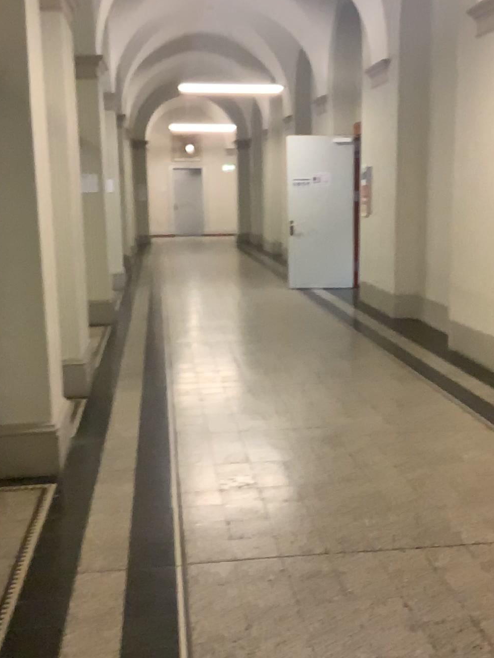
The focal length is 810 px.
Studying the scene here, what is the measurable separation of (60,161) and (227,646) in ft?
10.3

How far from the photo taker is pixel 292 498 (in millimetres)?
3997

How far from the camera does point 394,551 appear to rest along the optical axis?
3.41 meters

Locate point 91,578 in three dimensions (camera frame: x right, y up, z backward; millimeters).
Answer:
(-619, -993, -3255)

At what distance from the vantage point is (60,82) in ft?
16.0

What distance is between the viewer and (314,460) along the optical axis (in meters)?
4.51

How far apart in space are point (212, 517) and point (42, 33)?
110 inches

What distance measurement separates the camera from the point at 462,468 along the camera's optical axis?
4360 millimetres

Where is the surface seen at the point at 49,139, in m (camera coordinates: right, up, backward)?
(-1.13, 1.09, -4.67)

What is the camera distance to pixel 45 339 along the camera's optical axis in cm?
457

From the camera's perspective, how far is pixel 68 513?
153 inches

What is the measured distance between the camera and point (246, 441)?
481 cm

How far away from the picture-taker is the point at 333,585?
314 cm

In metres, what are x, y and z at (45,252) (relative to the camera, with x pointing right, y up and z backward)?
(-1.12, 0.43, -4.58)
